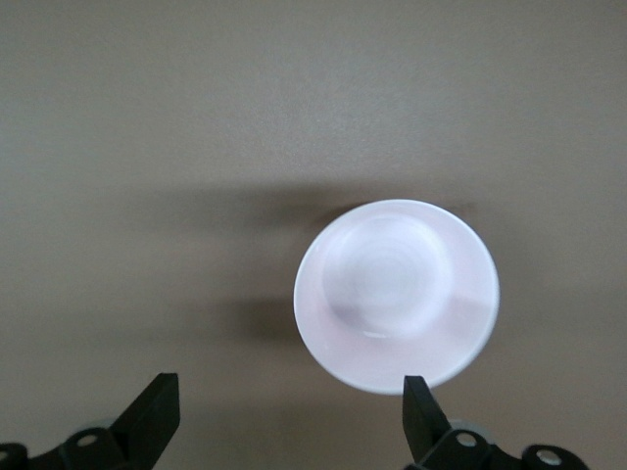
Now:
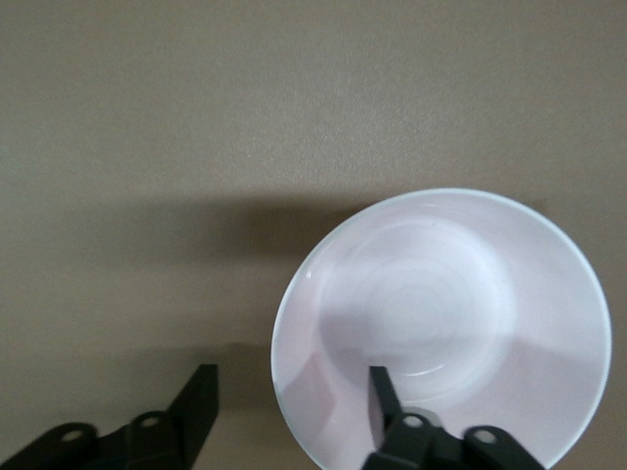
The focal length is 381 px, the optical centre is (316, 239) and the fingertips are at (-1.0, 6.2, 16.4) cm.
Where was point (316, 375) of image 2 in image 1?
[321, 317]
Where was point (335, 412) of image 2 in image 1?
[334, 341]
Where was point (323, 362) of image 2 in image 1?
[325, 308]
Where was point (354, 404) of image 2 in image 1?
[347, 337]
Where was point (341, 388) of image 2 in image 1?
[337, 324]
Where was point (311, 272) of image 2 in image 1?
[318, 248]
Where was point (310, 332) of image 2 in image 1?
[317, 288]
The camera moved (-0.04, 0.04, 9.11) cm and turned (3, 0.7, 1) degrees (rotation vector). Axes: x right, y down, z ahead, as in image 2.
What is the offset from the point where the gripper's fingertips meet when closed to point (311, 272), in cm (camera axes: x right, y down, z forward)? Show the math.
Same point in image 1: (318, 248)
Lens distortion: small
Corrected for the turn = (318, 248) rotated by (-3, -0.7, -1) degrees = (314, 268)
Parallax in y = 268 - 272 = -4 px, too small to triangulate
Depth ≈ 16.8 cm
Right of the camera = (x - centre x) · depth / focal length = (311 - 316) · 16.8 / 381 = -0.2 cm
Down from the camera = (y - centre y) · depth / focal length = (272 - 239) · 16.8 / 381 = 1.5 cm
Offset = (right, down, depth) - fingertips = (-0.2, 1.5, 16.8) - (-1.0, 6.2, 16.4) = (0.8, -4.7, 0.4) cm
Between the fingers? no
